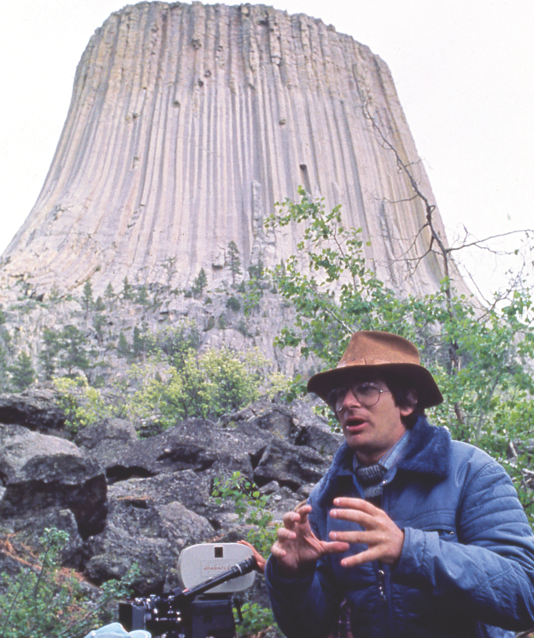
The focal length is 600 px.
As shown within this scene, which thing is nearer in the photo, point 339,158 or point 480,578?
point 480,578

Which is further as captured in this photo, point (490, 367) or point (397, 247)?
point (397, 247)

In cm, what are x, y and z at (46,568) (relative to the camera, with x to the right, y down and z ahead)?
(-147, 166, 396)

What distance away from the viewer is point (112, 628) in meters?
1.94

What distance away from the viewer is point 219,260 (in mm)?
47469

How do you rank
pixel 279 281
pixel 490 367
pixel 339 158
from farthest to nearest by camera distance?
1. pixel 339 158
2. pixel 279 281
3. pixel 490 367

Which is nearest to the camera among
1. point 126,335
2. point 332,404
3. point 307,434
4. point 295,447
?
point 332,404

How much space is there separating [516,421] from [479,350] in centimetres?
53

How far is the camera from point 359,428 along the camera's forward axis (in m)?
1.80

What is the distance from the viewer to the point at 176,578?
4672 millimetres

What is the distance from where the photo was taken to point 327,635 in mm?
1863

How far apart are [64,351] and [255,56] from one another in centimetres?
3378

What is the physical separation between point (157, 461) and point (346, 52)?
58.6 metres

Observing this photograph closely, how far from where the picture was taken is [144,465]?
8.25m

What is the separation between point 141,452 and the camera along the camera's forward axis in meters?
8.58

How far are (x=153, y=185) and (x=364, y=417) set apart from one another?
167ft

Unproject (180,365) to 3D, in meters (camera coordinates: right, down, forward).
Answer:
(-3.75, 2.01, 25.86)

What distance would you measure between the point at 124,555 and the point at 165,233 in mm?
44879

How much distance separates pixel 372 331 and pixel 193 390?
18.1 meters

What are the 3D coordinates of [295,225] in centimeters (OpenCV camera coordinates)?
(234, -782, 4972)

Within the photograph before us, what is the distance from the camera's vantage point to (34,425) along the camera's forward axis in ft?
35.9

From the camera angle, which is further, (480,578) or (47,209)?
(47,209)

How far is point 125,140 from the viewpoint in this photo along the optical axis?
52281 millimetres
